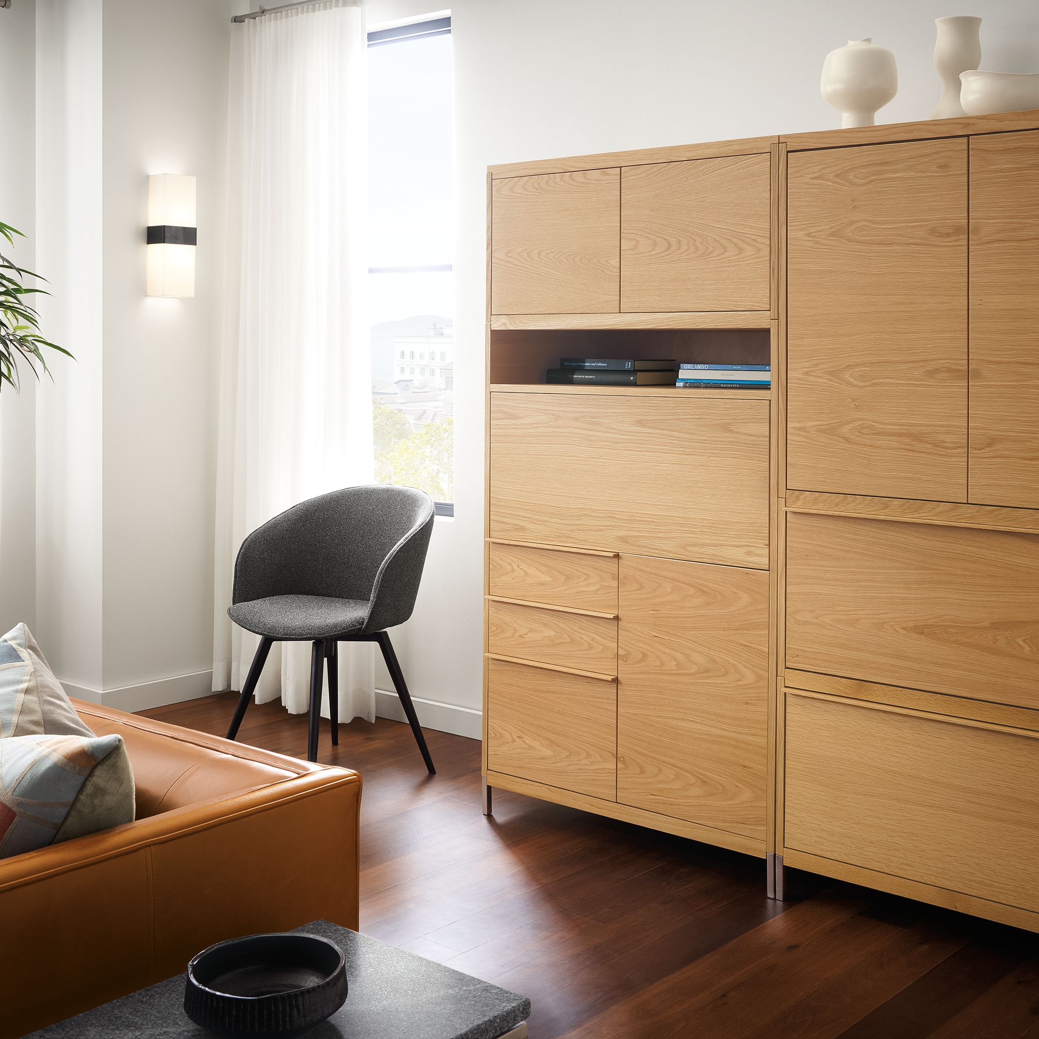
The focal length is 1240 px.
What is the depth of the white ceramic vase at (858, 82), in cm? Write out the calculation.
Edge pixels: (858, 40), (858, 127)
True size ≈ 20.4 cm
Size in pixels = 127 - 40 = 87 px
Distance from the camera = focal length × true size / size in pixels = 1240 × 20.4 / 87 = 290.8 cm
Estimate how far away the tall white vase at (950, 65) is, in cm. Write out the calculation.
Edge pixels: (959, 16), (954, 116)
True size ≈ 22.8 cm
Size in pixels = √((959 - 954)² + (116 - 16)²) = 100 px
Distance from the camera = focal length × true size / size in pixels = 1240 × 22.8 / 100 = 282.7 cm
